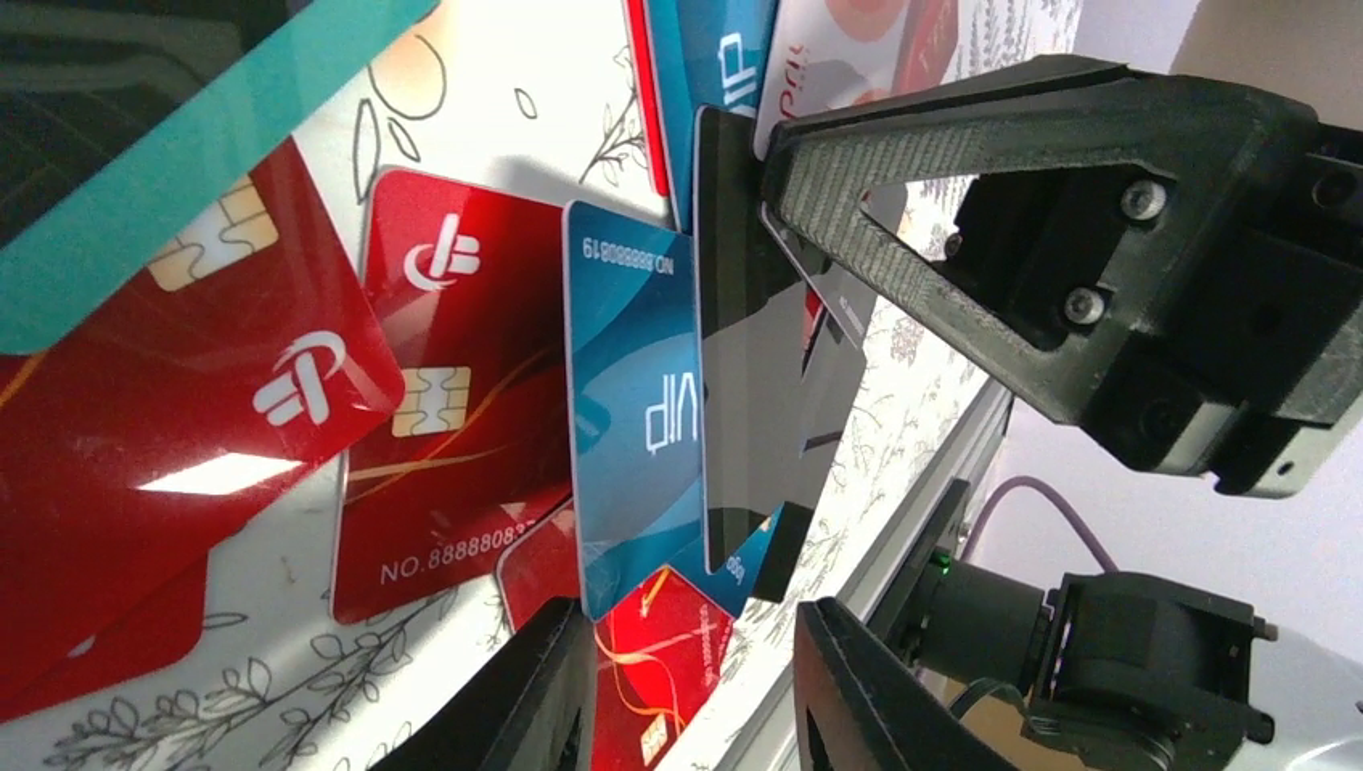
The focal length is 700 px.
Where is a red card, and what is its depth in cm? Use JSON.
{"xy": [224, 376], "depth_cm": 6.4}
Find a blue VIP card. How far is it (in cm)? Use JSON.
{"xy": [637, 434], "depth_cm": 11.6}
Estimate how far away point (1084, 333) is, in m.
0.134
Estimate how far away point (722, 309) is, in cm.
13.3
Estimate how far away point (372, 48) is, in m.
0.068
